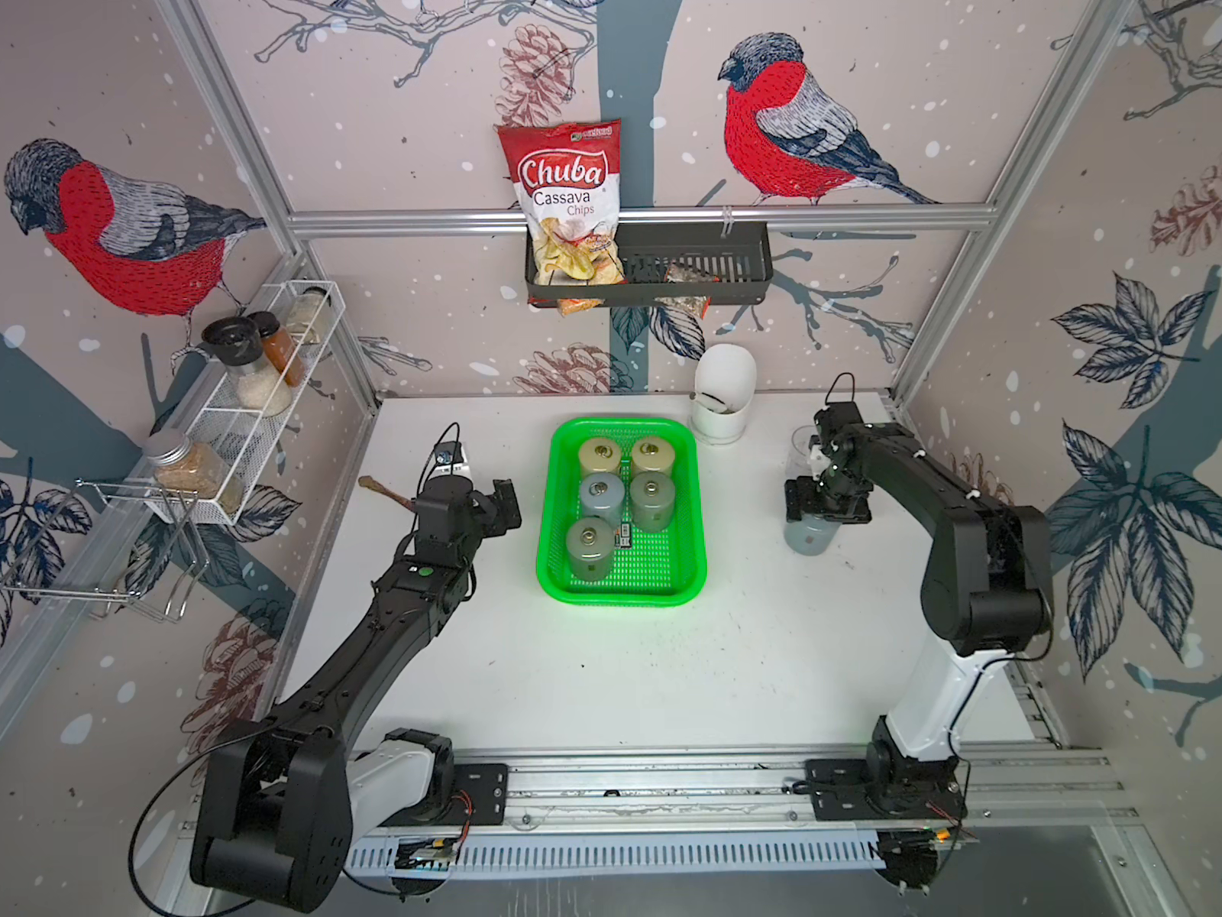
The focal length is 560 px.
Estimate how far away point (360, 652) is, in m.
0.499
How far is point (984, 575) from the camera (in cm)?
51.2
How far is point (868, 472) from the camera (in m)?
0.692
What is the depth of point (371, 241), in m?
0.995
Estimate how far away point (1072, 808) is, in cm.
73.5
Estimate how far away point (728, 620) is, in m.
0.907
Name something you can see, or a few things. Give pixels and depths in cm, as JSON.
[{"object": "blue-grey tea canister", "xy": [601, 494], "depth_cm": 95.0}, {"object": "white pale spice bottle", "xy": [306, 315], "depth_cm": 86.1}, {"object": "green plastic mesh basket", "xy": [566, 441], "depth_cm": 103.6}, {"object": "snack packet in black shelf", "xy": [697, 305], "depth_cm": 91.1}, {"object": "orange spice bottle", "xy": [278, 345], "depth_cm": 76.5}, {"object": "black lid spice grinder", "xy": [256, 385], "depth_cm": 74.7}]
